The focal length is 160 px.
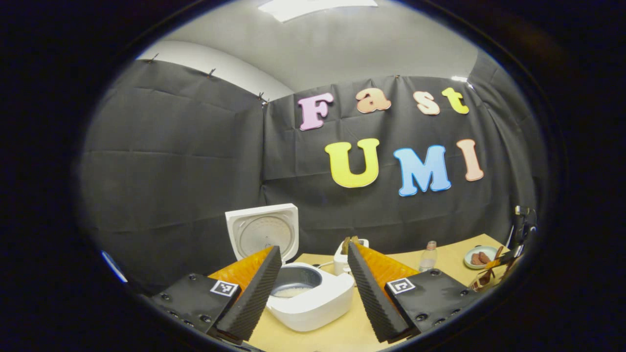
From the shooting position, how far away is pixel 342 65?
211.0cm

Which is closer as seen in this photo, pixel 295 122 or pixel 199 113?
pixel 199 113

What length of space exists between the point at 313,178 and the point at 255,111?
95.8 cm

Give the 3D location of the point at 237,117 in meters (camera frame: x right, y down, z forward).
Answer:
(-0.625, -0.573, 1.105)

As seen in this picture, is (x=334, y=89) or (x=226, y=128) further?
(x=334, y=89)

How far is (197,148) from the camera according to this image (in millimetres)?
761

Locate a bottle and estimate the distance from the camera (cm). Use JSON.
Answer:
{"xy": [428, 255], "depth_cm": 35.9}

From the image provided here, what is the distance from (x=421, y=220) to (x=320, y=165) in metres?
0.828

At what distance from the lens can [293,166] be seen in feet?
3.898

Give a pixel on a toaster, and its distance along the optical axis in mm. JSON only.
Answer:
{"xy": [342, 254], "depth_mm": 614}

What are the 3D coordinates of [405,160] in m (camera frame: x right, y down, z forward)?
(0.601, -0.129, 0.879)

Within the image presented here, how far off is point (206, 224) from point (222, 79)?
1330mm

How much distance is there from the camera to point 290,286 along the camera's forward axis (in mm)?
494

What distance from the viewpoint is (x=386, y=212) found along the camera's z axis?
2.949 ft

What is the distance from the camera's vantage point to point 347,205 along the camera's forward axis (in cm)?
99.6

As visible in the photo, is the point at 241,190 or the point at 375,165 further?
the point at 241,190

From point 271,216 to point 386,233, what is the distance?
772 mm

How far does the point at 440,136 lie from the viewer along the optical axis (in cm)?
77.5

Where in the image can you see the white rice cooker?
(310,303)

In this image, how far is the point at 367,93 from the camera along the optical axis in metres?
1.022
